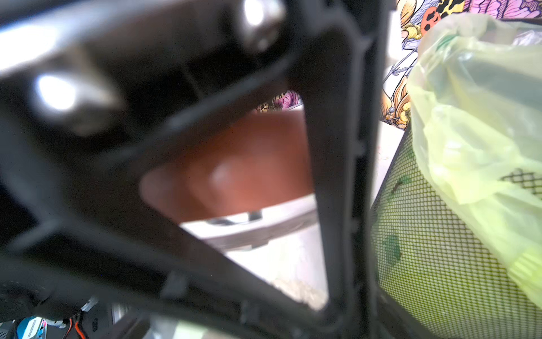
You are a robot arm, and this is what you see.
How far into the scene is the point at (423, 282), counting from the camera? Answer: 0.181 metres.
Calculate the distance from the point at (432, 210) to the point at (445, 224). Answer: I'd say 0.011 metres.
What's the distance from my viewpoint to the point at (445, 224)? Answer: Roughly 0.140 metres from the viewpoint.
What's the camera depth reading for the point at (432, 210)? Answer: The depth is 0.144 metres.
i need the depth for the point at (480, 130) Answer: It's 0.087 metres away.
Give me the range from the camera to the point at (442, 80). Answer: The depth is 0.104 metres.
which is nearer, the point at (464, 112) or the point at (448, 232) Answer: The point at (464, 112) is nearer the lens.
